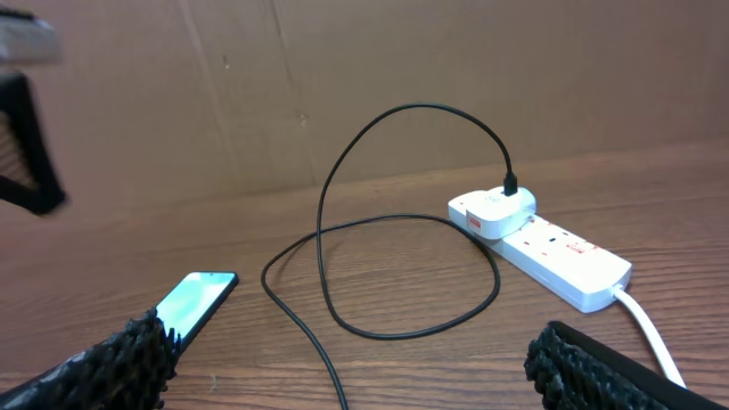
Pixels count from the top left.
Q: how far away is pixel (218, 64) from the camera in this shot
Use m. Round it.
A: 0.58 metres
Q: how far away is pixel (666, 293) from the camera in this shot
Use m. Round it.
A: 0.31 metres
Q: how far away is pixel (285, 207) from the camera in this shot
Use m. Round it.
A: 0.60 metres
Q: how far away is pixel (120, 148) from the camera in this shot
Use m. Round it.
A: 0.67 metres
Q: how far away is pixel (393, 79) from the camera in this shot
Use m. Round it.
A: 0.56 metres
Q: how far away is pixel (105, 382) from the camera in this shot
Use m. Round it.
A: 0.07 metres
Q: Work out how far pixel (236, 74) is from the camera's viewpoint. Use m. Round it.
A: 0.59 metres
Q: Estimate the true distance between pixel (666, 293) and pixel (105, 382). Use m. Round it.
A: 0.39 metres
